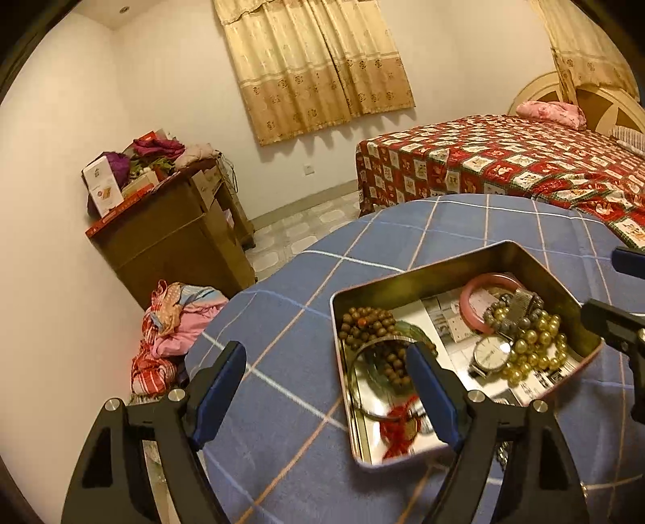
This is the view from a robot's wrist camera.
Which is nearer to the camera, would you say: the surface at (503, 121) or the surface at (334, 458)?
Answer:
the surface at (334, 458)
Estimate the camera's range to the surface at (319, 154). Use cm. Round it. Say it as you would aloud.
Answer:
two hundred three centimetres
Of the two, the surface at (323, 116) and the surface at (508, 254), which one is farther back?
Answer:
the surface at (323, 116)
Is the surface at (443, 448) more than 20 centimetres from where the picture was taken? Answer yes or no.
Answer:
no
Distance of the surface at (141, 308) from the lens in cm? Round it. Say it as you would aloud.
Answer:
one hundred four centimetres
